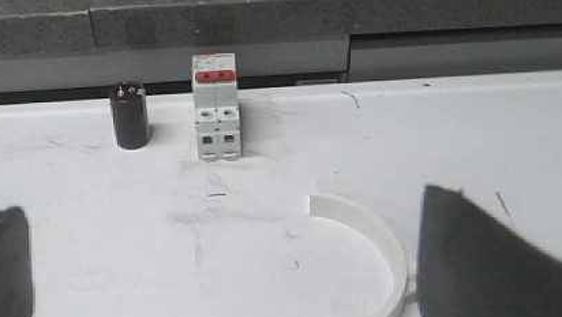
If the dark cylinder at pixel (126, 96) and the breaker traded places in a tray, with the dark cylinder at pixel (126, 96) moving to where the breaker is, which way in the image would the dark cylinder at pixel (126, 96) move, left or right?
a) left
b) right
b
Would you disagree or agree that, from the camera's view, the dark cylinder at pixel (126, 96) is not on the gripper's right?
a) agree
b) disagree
a
